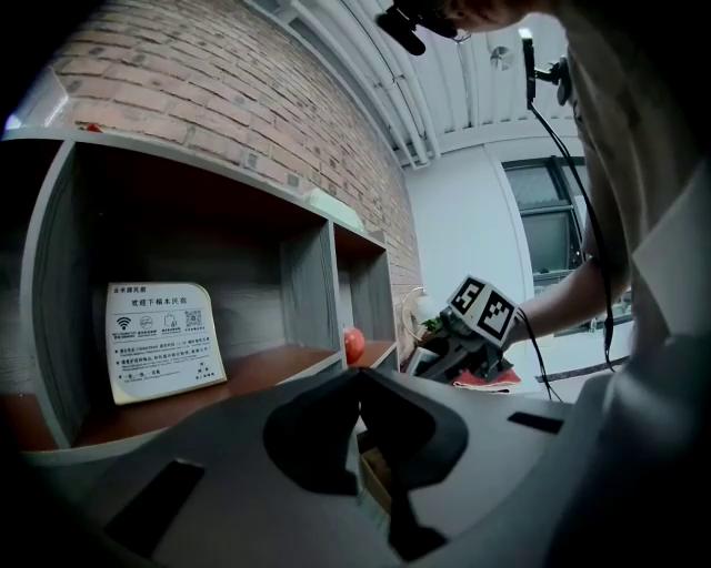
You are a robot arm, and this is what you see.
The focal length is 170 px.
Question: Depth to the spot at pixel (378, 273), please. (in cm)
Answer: Estimated at 48.0 cm.

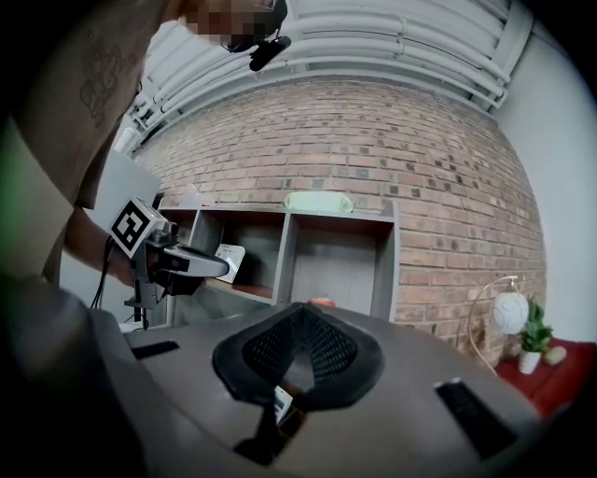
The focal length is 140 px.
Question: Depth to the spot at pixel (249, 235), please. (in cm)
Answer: Estimated at 48.9 cm.

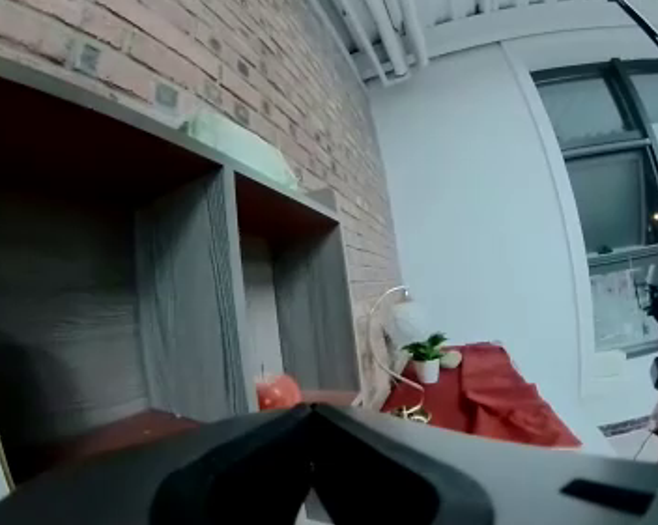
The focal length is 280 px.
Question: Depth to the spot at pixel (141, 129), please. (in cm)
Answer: Estimated at 13.6 cm.

